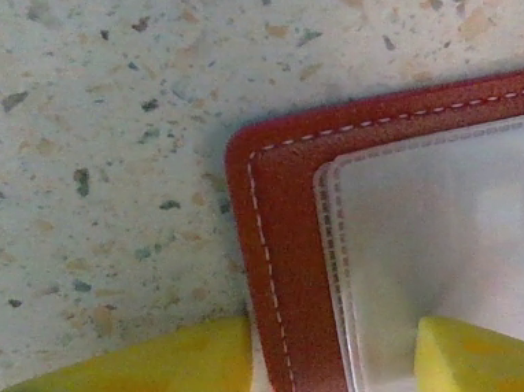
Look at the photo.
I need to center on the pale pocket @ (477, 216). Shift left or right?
right
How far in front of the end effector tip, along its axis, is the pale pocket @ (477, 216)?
around 0.8 centimeters
